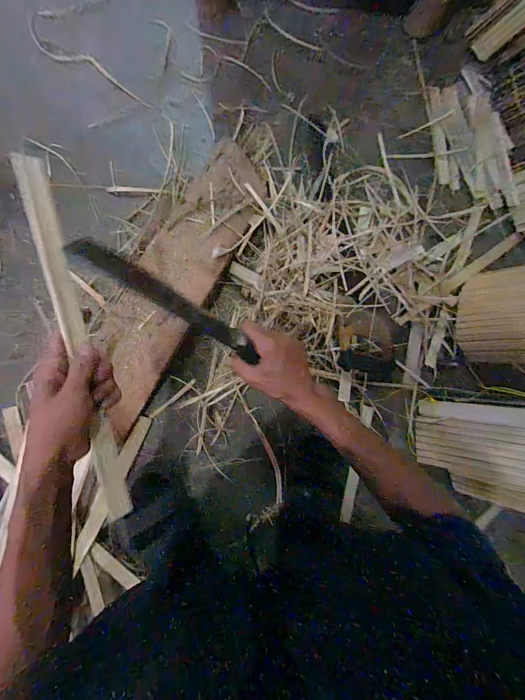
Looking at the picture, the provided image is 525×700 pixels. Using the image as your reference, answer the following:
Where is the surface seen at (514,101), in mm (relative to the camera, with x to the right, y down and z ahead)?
(521, -513, 632)

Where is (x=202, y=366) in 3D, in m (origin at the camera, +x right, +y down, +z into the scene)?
(-0.108, 0.029, 0.544)

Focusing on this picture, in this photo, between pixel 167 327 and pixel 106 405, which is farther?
pixel 167 327

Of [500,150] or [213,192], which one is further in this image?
[500,150]

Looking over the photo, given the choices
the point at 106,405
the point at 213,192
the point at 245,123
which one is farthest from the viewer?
the point at 245,123

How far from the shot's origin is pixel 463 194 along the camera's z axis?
24.85 inches

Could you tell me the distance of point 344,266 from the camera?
1.802ft

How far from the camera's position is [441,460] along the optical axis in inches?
23.92

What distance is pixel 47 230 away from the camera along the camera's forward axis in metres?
0.320

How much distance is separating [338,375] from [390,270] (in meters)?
0.223

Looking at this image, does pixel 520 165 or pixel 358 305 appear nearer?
pixel 358 305

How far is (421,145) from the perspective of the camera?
64.2 centimetres

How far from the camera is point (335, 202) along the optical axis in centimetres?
55.5

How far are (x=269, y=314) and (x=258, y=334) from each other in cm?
4.3

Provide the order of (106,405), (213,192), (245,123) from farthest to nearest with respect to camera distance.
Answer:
(245,123) → (213,192) → (106,405)

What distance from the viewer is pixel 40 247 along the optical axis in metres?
0.312

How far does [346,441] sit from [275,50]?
2.522 ft

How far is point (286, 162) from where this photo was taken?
1.930 ft

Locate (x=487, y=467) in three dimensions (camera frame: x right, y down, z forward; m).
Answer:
(0.403, 0.211, 0.547)

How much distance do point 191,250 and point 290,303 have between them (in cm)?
19.3

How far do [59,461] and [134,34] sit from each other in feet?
2.536

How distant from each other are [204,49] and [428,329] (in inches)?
27.13

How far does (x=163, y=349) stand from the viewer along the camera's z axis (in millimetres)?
522
